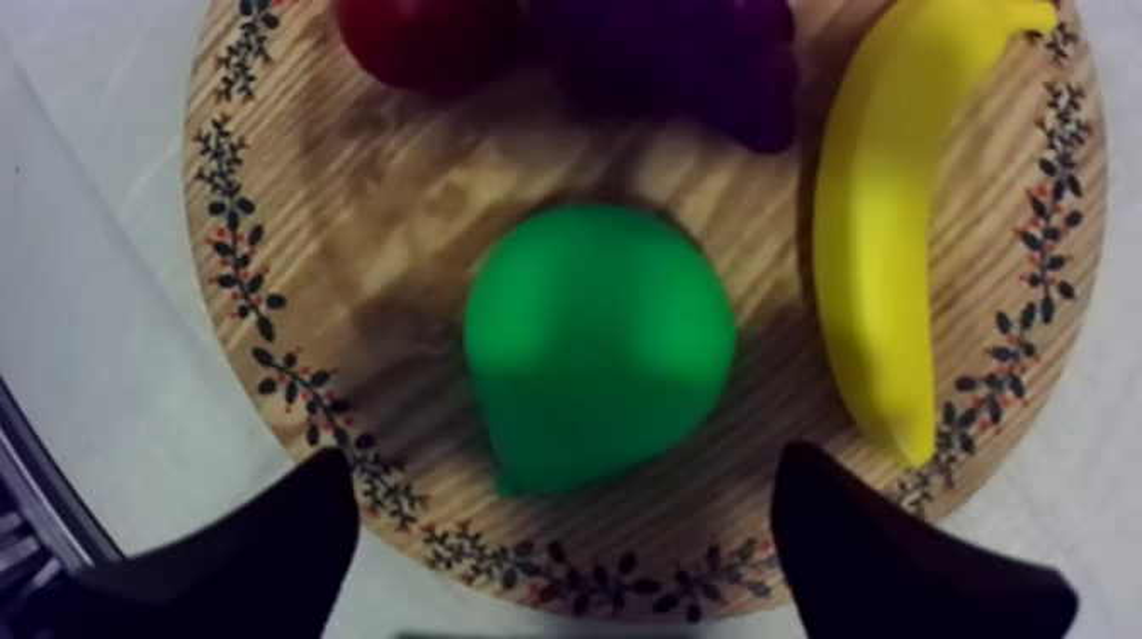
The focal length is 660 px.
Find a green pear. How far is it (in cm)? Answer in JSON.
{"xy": [595, 340], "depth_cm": 13.8}
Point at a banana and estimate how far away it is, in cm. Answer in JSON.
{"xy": [886, 223], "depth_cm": 14.8}
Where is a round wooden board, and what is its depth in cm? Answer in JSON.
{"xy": [410, 189], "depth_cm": 19.1}
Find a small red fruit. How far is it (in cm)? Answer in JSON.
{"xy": [417, 36], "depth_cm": 15.0}
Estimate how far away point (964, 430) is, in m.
0.177
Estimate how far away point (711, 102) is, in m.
0.158
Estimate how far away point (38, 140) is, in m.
0.202
